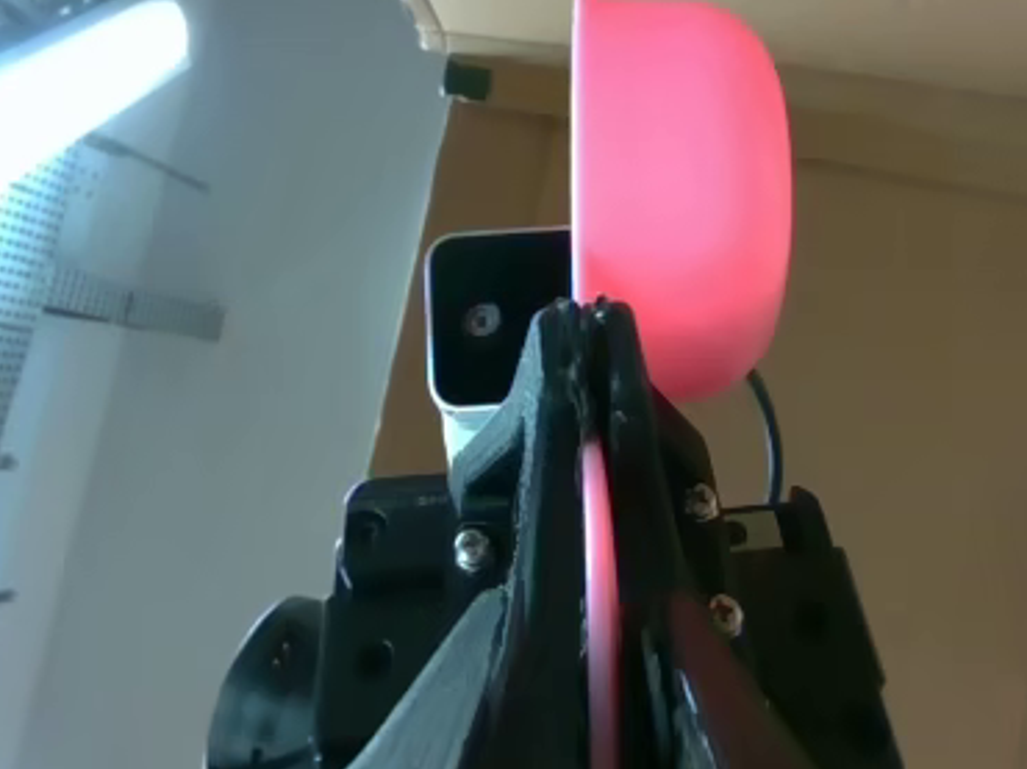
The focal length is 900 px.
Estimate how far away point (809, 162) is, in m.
1.010
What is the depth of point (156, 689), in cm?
231.8
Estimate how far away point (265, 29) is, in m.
2.562
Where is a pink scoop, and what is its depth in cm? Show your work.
Position in the image: (681, 117)
Endpoints: (681, 1), (681, 398)
Size in the image = 398 - 1 = 397 px
Real size ~ 6.4 cm
Distance = focal length * real size / size in the image = 900 * 6.4 / 397 = 14.5 cm
